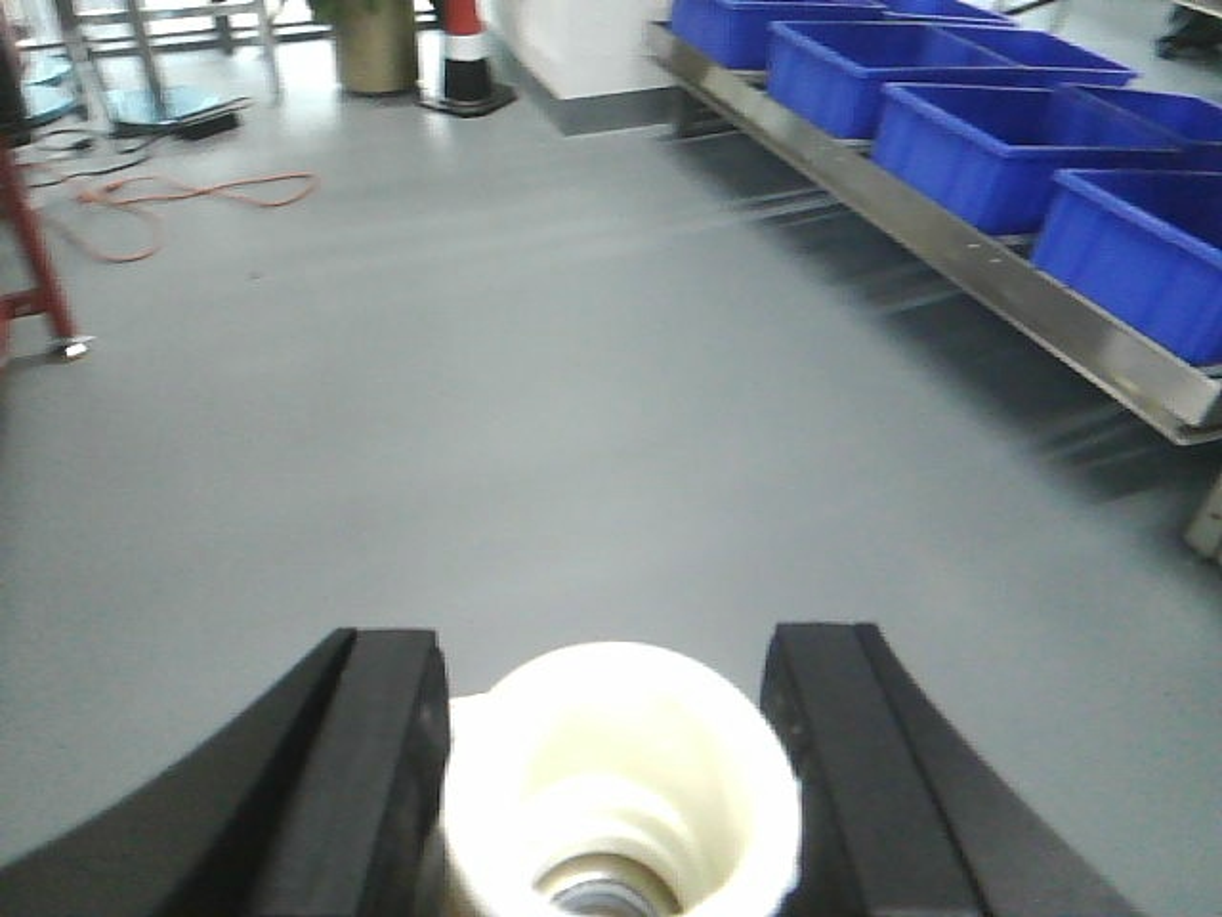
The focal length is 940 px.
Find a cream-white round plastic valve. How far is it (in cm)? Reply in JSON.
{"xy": [621, 784], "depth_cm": 13.3}
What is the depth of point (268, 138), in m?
3.26
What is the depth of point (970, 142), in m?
1.74
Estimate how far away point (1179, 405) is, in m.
1.43
